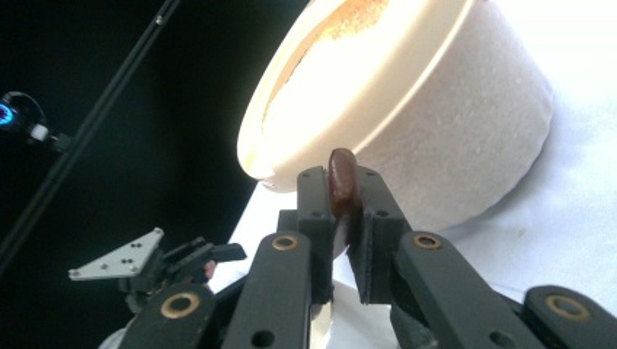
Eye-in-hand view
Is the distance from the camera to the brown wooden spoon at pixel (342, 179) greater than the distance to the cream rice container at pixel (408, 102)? No
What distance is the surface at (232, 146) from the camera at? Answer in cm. 124.8
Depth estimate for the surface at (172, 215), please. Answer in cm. 112.6
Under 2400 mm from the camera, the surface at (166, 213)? Yes
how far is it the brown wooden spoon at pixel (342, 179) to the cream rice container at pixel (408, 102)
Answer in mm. 64
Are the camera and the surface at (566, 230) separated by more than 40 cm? No
